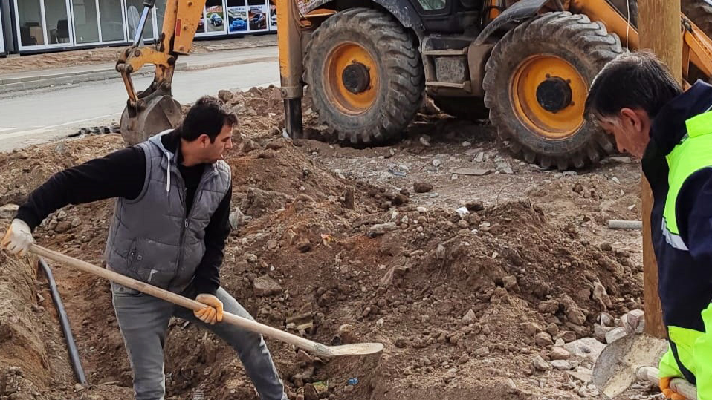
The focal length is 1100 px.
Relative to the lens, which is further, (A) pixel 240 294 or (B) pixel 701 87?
(A) pixel 240 294

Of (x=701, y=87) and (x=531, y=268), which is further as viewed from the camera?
(x=531, y=268)

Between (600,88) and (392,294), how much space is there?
12.4ft

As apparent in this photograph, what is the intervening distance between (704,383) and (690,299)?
0.79 ft

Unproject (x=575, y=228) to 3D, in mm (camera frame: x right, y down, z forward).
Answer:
(1620, 217, 8190)

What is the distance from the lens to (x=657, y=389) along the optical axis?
513cm

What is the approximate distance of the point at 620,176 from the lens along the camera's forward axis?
10.5 meters

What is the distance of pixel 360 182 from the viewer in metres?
10.7

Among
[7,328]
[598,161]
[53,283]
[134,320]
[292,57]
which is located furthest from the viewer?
[292,57]

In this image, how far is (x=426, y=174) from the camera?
37.1ft

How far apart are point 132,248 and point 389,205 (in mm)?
4895

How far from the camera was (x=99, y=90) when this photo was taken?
24281 mm

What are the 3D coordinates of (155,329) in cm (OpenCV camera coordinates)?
(-98, 63, 529)

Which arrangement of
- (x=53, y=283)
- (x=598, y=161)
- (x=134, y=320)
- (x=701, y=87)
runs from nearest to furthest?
(x=701, y=87) < (x=134, y=320) < (x=53, y=283) < (x=598, y=161)

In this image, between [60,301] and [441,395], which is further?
[60,301]

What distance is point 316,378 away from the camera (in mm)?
6302

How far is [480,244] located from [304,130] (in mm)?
6981

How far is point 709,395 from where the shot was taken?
2.95 m

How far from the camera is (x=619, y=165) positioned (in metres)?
10.9

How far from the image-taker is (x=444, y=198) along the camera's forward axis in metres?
10.1

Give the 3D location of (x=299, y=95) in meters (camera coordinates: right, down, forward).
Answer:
(-0.69, -1.27, 13.38)

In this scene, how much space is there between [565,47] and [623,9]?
3.49 feet

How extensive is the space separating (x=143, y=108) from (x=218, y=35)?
2938 cm
